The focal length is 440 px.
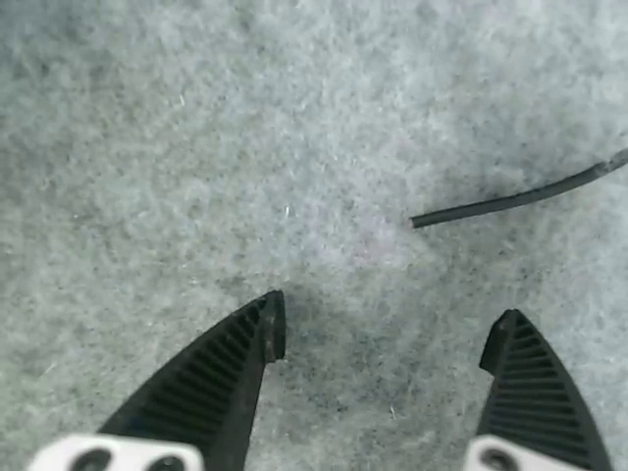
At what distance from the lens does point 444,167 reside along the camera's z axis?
128 millimetres

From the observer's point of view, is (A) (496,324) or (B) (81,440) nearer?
(B) (81,440)

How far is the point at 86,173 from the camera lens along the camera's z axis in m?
0.113

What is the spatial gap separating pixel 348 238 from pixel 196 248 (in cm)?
4.3

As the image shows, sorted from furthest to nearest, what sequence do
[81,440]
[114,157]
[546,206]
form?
[546,206], [114,157], [81,440]

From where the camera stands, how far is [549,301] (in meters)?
0.143

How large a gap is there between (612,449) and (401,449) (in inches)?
3.18

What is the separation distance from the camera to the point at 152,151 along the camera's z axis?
115mm

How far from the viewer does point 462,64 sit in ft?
0.406

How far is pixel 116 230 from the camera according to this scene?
116mm

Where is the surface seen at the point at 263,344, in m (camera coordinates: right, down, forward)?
(-0.015, 0.027, 0.111)

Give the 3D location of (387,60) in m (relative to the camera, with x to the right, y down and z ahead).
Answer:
(0.017, -0.048, 0.120)

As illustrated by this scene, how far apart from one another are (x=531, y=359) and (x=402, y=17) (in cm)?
9.2

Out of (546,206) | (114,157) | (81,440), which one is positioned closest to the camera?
(81,440)

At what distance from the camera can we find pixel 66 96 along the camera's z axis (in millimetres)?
109

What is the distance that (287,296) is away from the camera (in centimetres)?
12.8

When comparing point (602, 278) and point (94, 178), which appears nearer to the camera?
point (94, 178)

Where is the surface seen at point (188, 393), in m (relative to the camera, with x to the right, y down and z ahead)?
(-0.027, 0.032, 0.089)

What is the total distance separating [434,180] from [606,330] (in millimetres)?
81

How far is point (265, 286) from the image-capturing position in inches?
4.96

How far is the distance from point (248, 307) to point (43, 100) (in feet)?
0.235
